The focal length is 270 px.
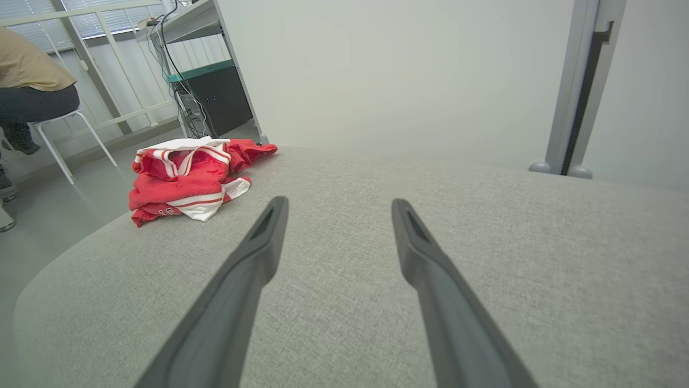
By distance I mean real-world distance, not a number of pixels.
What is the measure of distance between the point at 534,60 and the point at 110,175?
8.632ft

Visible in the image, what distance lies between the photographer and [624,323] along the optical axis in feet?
0.497

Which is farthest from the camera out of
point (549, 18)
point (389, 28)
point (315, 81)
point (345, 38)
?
point (315, 81)

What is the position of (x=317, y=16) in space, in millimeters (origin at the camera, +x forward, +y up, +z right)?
(695, 460, -70)

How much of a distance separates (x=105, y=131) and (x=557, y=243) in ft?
11.133

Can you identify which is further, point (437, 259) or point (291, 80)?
point (291, 80)

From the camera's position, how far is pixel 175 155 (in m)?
0.401

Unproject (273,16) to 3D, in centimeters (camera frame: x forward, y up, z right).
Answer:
(78.1, 51.8, -21.1)

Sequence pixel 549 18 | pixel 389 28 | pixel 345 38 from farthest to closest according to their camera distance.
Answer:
1. pixel 345 38
2. pixel 389 28
3. pixel 549 18

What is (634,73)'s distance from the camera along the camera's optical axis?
1.323 ft

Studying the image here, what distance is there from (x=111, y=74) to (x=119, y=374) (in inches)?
126.17

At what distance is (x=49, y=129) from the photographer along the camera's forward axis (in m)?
2.204

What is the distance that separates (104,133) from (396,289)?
3.311 m

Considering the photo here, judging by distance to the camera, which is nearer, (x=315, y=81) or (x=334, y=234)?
(x=334, y=234)

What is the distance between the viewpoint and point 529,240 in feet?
0.730

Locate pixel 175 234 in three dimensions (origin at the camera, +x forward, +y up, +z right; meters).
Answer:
(0.338, -0.057, -0.218)

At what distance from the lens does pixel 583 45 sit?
16.95 inches

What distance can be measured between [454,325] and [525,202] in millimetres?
266

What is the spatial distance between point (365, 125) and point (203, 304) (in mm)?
757

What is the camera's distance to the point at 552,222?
0.780 ft

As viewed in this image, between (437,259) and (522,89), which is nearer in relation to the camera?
(437,259)

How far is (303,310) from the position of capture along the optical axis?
0.673 feet

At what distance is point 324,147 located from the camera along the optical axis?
0.935 meters
